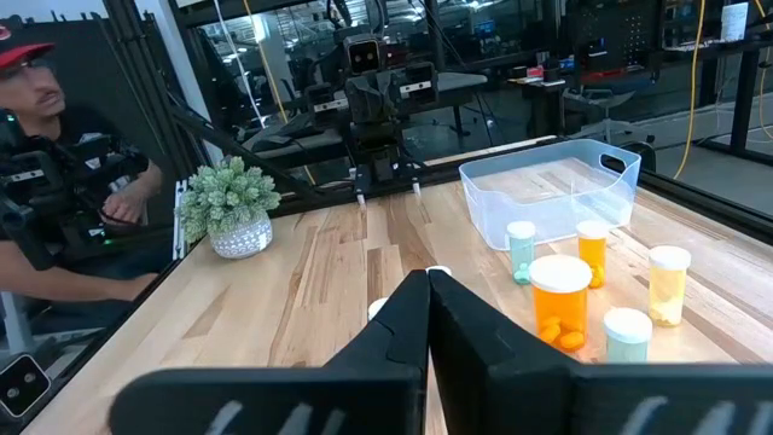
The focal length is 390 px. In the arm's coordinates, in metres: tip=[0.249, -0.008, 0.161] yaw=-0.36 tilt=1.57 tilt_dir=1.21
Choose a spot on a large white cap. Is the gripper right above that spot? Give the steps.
Large white cap: at (669, 257)
Going straight down, the gripper lands: below the picture
Error right in the picture ≈ 0.179 m
Error up in the picture ≈ 0.168 m
Picture right, in the arm's axes = (cos(yaw), sin(yaw)) = (cos(-0.36), sin(-0.36)) = (0.936, -0.352)
Picture up, in the arm's axes = (-sin(yaw), cos(yaw)) = (0.352, 0.936)
Move = error right * picture right + error up * picture up = 0.179 * (0.936, -0.352) + 0.168 * (0.352, 0.936) = (0.227, 0.094) m
Goal = tip + move = (0.249, -0.008) + (0.227, 0.094) = (0.476, 0.086) m
Length of the move = sqrt(0.227^2 + 0.094^2) = 0.246 m
Lined up (within 0.02 m)? 0.246 >= 0.02, so no
